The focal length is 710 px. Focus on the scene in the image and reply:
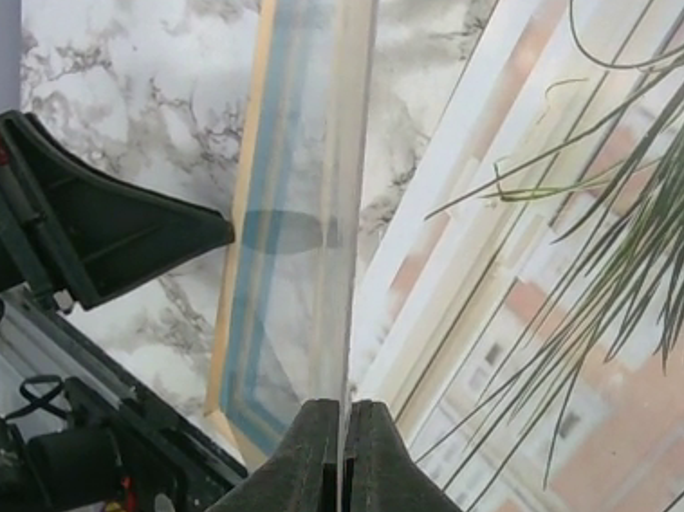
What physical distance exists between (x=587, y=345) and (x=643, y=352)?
0.022m

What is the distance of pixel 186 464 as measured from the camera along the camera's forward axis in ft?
1.631

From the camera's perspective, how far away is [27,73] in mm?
665

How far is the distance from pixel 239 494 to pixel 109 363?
0.527 meters

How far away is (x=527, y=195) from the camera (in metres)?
0.275

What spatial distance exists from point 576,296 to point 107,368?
1.434ft

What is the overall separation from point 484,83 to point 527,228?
0.201 ft

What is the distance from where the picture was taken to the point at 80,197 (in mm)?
364

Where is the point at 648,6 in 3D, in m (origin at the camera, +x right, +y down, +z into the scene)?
(0.102, -0.083, 0.238)

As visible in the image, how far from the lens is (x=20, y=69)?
67.8cm

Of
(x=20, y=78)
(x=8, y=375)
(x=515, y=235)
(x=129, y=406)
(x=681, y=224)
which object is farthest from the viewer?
(x=8, y=375)

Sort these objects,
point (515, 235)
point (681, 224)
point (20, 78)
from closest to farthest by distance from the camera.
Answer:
point (681, 224) → point (515, 235) → point (20, 78)

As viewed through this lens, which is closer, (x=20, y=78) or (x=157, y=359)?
(x=157, y=359)

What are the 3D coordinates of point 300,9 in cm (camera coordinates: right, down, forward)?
(-2.1, -12.5, 37.5)

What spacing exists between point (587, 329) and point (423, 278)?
0.270 feet

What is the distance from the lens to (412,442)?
1.067ft

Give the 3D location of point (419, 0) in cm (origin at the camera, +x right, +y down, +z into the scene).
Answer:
(3.4, -11.0, 31.8)

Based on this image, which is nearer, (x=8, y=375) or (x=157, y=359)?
(x=157, y=359)

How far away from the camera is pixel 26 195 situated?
1.159 feet

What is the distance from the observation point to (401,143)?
329 millimetres

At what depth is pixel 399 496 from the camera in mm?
89

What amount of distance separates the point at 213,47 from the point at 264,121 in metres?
0.073

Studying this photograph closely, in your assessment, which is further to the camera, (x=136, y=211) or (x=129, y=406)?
(x=129, y=406)
